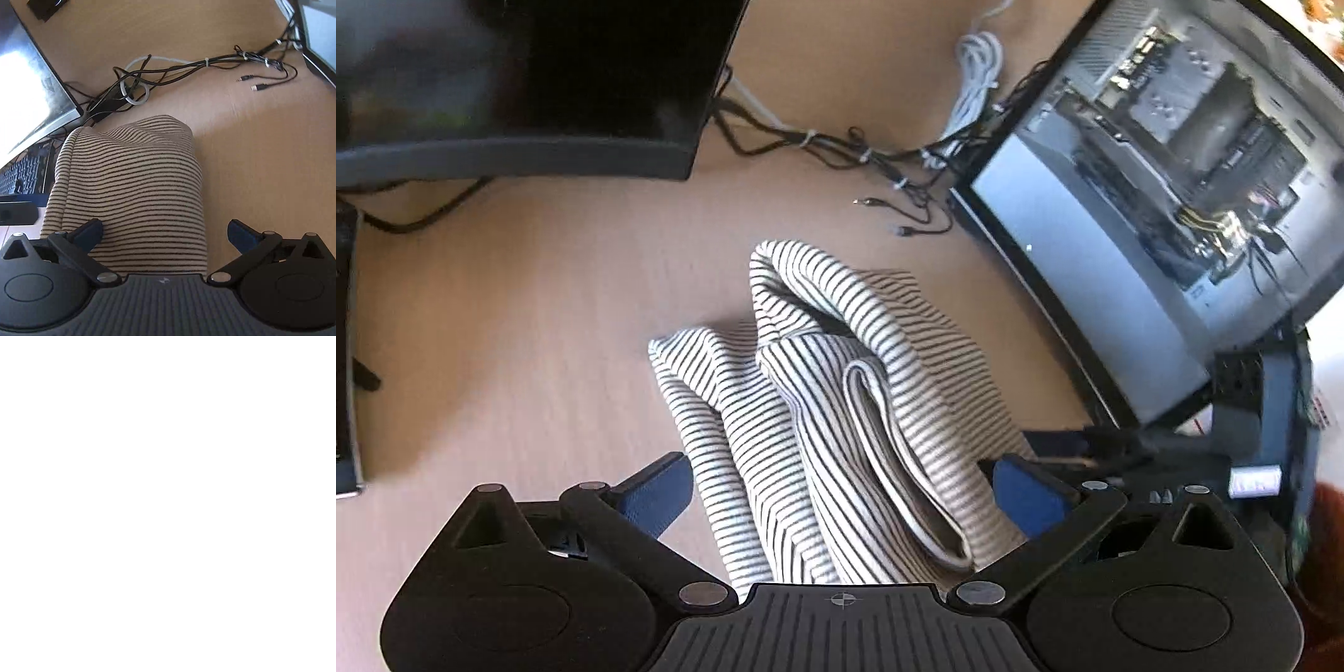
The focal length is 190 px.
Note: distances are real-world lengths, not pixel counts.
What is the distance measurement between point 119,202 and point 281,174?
0.479 ft

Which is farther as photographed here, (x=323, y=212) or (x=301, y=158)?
(x=301, y=158)

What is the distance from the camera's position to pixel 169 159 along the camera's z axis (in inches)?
5.17

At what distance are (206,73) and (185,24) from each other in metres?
0.109

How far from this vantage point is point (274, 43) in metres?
0.264

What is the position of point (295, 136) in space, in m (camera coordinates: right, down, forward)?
(0.140, -0.036, 0.180)

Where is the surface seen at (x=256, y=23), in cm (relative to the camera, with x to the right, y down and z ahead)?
(16.4, -27.4, 26.3)

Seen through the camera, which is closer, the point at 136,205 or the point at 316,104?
the point at 136,205

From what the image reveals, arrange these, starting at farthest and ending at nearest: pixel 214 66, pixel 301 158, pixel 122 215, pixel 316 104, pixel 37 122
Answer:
pixel 214 66 > pixel 37 122 > pixel 316 104 > pixel 301 158 > pixel 122 215

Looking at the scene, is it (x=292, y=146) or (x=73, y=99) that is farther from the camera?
(x=73, y=99)

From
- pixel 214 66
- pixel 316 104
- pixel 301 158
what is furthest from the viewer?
pixel 214 66

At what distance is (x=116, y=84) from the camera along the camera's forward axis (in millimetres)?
349

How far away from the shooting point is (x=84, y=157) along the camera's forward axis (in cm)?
13.7

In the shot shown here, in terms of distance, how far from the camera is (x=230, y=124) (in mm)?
234

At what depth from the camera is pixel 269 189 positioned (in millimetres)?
161

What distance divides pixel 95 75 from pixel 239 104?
34.4 centimetres

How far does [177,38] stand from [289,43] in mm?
216

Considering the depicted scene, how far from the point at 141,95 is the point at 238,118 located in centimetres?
22.6

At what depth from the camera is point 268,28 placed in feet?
0.864

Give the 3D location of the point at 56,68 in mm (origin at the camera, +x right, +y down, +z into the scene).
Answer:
(-284, -260, 398)

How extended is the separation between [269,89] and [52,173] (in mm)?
443

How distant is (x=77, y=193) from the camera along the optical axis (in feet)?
0.407

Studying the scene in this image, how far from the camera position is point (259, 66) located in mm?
284
